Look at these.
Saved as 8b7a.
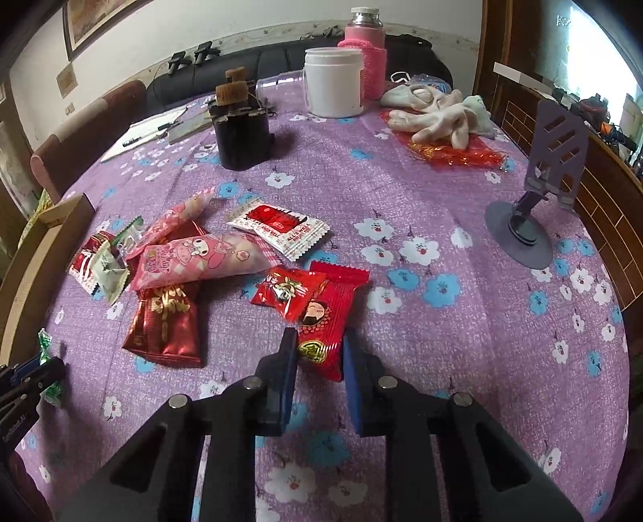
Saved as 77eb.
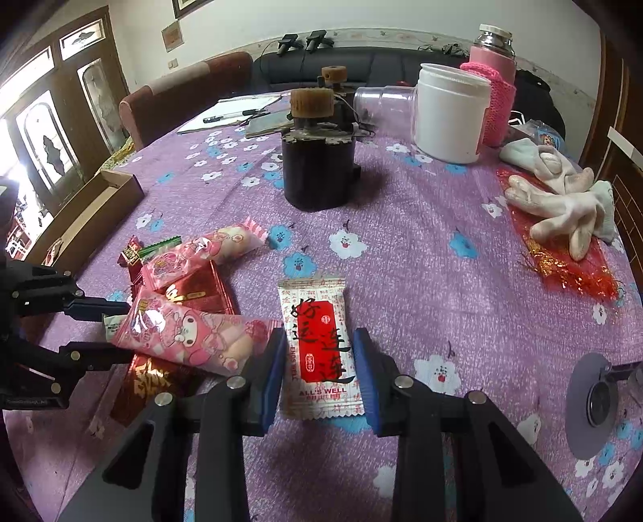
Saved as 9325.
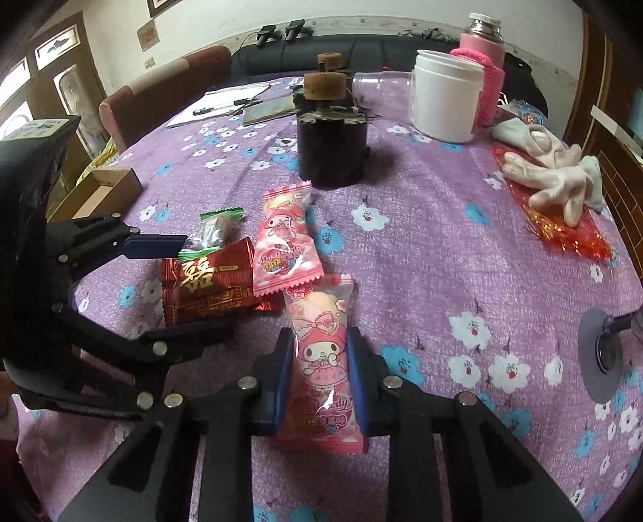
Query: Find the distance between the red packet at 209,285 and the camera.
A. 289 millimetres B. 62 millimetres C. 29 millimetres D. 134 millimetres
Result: D
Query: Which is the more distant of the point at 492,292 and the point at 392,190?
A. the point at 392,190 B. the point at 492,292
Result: A
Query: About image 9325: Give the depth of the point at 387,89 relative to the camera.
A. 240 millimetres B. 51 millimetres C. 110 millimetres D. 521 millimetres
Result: A
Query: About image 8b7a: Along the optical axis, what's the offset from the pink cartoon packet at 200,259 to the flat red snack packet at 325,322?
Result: -20 millimetres
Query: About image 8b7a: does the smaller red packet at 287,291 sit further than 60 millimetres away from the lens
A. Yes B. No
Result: A
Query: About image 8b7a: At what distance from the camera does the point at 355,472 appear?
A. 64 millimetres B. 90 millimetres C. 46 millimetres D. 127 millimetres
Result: B
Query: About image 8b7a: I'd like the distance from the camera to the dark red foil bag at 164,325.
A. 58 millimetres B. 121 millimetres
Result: B
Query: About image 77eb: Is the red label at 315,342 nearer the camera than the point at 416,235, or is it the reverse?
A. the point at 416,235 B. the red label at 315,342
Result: B
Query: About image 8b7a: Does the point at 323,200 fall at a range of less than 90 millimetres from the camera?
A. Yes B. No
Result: B
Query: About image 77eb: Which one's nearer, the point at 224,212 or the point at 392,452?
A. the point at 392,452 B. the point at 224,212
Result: A
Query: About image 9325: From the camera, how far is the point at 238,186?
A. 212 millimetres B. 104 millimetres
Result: A
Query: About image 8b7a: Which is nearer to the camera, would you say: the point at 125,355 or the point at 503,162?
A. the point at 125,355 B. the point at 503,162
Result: A
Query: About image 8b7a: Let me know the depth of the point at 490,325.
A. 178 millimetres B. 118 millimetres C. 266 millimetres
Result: B
